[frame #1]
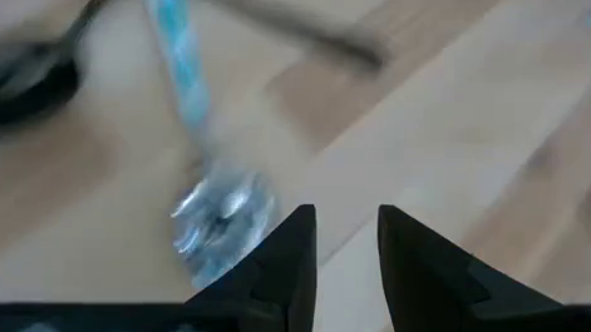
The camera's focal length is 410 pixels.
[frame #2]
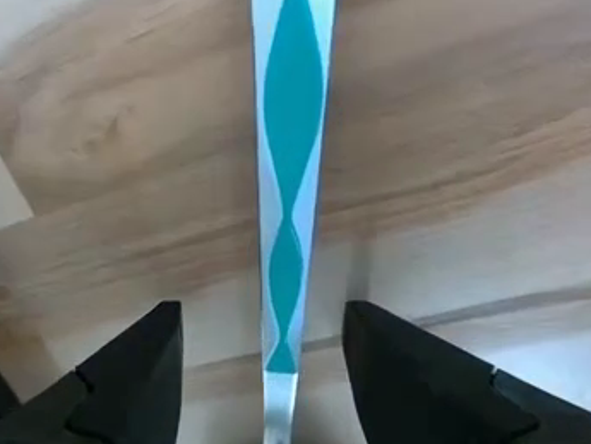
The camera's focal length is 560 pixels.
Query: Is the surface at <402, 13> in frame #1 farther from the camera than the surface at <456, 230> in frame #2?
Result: yes
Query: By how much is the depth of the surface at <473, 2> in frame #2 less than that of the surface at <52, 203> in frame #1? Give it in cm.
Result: 9.1
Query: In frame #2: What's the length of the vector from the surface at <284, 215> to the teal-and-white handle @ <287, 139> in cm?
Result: 1.2
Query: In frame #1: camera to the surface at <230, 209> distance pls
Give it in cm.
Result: 18.7
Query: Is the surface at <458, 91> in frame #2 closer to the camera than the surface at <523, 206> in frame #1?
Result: yes
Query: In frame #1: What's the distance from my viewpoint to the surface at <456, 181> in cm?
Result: 22.5
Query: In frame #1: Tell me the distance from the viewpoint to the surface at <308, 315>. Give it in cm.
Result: 8.9
